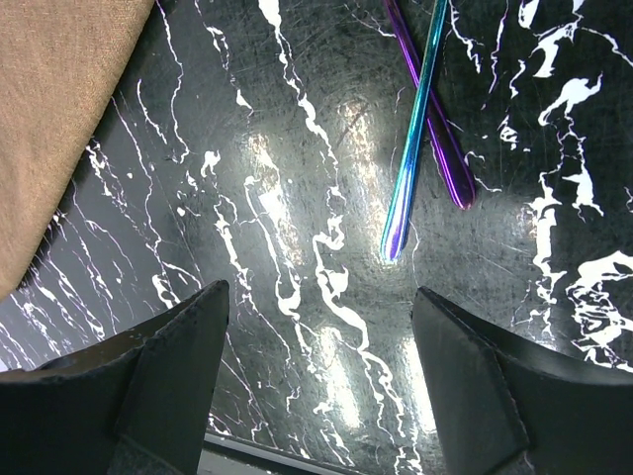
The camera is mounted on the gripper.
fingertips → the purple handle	8.6 centimeters
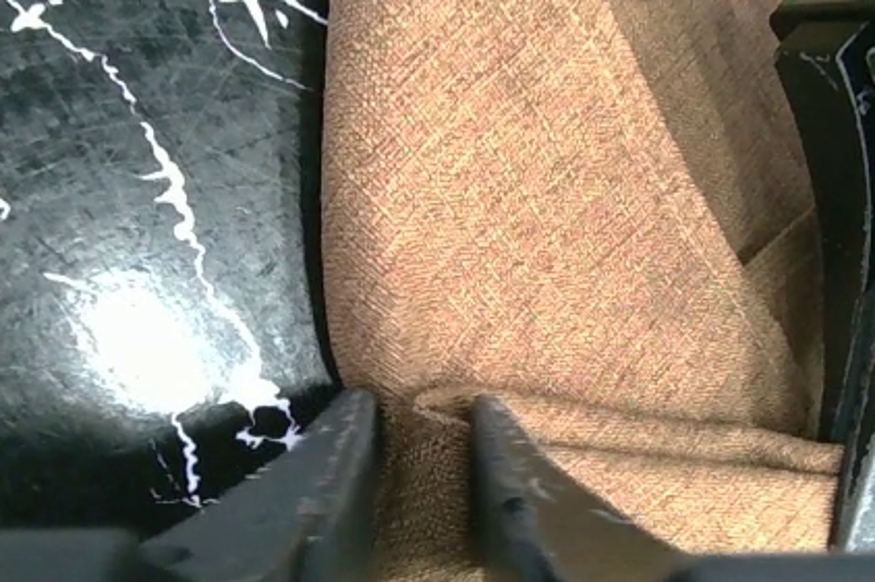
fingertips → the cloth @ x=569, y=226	5.2 centimeters
